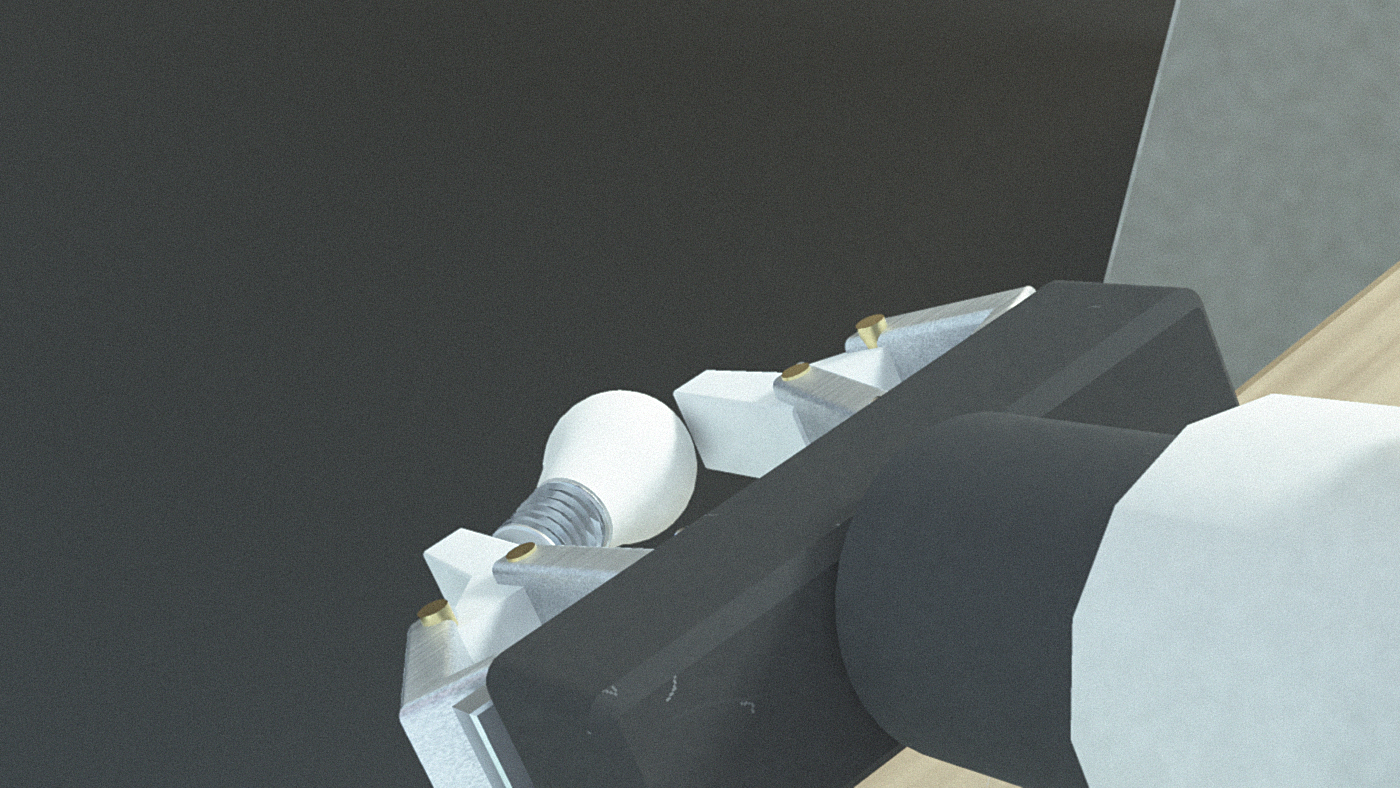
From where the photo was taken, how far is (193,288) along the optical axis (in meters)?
1.493

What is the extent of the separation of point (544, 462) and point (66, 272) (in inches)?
46.30

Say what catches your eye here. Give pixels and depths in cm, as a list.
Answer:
- bulb (608, 475): 37.2 cm

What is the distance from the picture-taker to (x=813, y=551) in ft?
0.952

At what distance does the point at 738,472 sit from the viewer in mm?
382

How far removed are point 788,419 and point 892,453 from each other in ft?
0.180

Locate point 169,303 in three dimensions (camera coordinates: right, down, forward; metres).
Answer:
(-0.320, -0.055, 1.488)

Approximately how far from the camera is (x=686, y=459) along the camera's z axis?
380mm

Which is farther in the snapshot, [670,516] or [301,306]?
[301,306]

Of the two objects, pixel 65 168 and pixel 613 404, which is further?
pixel 65 168

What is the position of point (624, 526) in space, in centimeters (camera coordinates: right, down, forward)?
(-1.1, 2.0, 37.3)

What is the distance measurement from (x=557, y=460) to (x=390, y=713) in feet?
3.298

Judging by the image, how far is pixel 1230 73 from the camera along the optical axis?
1.174m

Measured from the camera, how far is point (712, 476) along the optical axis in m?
1.428

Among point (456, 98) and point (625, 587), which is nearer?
point (625, 587)

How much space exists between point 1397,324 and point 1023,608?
0.335m

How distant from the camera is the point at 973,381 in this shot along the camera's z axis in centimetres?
31.7

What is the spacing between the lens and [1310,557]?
0.725ft
